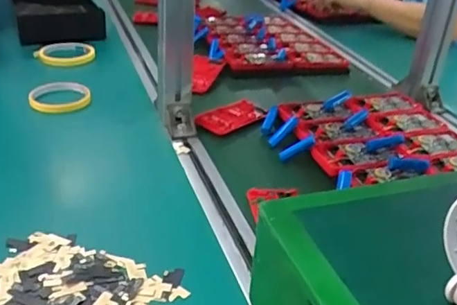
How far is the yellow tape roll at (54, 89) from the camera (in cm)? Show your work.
Opposite edges: (27, 99), (91, 95)
True size ≈ 9.9 cm
Size in pixels = √((91 − 27)² + (99 − 95)²) = 64 px
Focal length ≈ 500 px
Depth = focal length × true size ÷ size in pixels = 500 × 9.9 ÷ 64 = 77.3 cm
